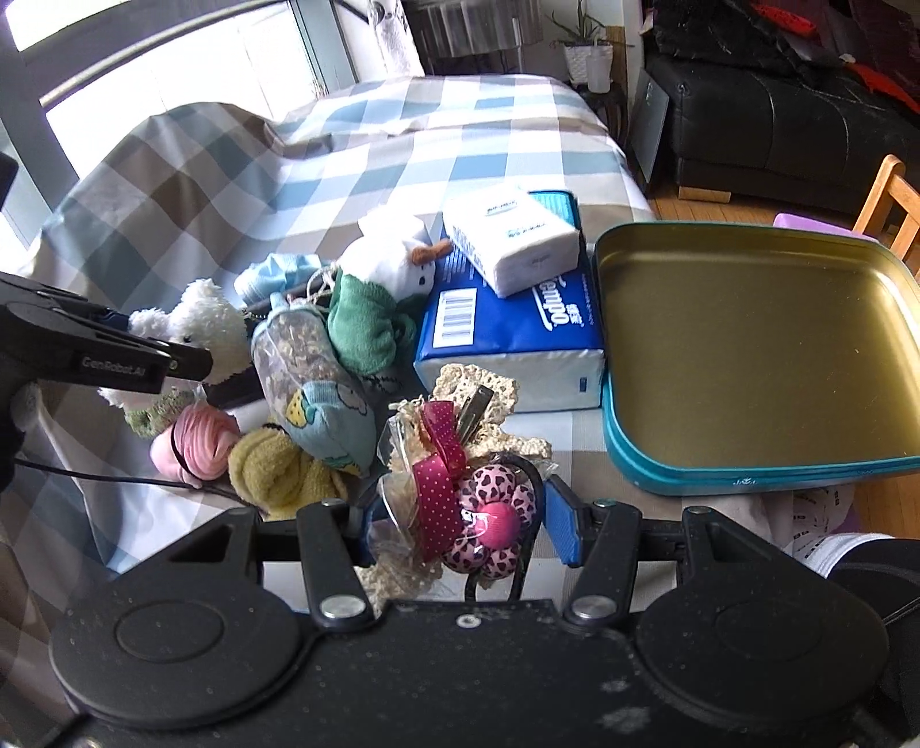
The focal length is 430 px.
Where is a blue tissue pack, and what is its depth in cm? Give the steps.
Position in the image: (512, 334)
Endpoints: (420, 331), (601, 330)
Size in the image = √((601 - 420)² + (331 - 330)²) = 181 px
Actual size ≈ 9.4 cm
Depth = focal length × actual size / size in the image = 430 × 9.4 / 181 = 22.3 cm
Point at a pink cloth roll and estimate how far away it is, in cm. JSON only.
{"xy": [196, 441], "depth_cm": 23.6}
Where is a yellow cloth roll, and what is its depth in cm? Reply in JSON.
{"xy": [276, 475], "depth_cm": 21.0}
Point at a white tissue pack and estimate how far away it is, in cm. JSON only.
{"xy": [509, 239], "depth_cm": 20.9}
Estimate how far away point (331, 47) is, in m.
1.02
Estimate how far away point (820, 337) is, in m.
0.24
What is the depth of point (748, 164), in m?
0.80
